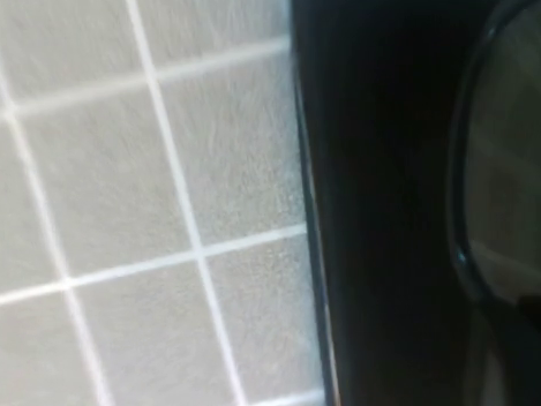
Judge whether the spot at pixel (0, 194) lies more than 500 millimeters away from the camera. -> No
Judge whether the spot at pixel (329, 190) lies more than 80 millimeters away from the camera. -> Yes
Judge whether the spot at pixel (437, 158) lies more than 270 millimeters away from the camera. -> No
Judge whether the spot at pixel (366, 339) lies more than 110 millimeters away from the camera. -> Yes
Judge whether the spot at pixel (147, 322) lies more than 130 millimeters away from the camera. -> Yes
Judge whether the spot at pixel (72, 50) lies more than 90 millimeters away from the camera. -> Yes
